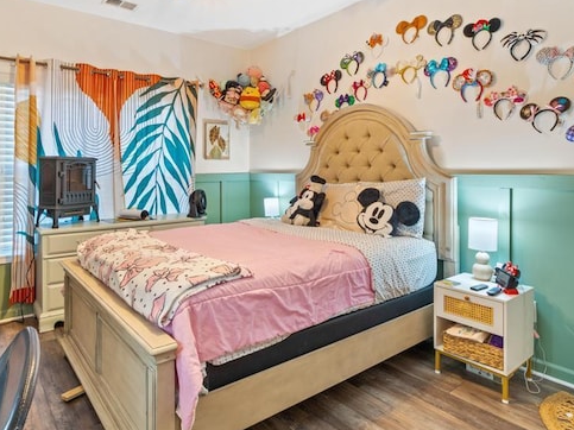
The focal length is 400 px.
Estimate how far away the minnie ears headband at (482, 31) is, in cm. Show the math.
Endpoints: (463, 28), (500, 28)
Real size ≈ 24.8 cm
Size in pixels = 500 − 463 = 37 px
Depth = focal length × real size / size in pixels = 400 × 24.8 / 37 = 268.1 cm
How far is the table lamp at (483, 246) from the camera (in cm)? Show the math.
Endpoints: (483, 217), (483, 281)
Real size ≈ 38.6 cm
Size in pixels = 281 − 217 = 64 px
Depth = focal length × real size / size in pixels = 400 × 38.6 / 64 = 241.2 cm
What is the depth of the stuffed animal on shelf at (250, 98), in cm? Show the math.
Endpoints: (250, 86), (250, 110)
Real size ≈ 25.8 cm
Size in pixels = 110 − 86 = 24 px
Depth = focal length × real size / size in pixels = 400 × 25.8 / 24 = 430.0 cm
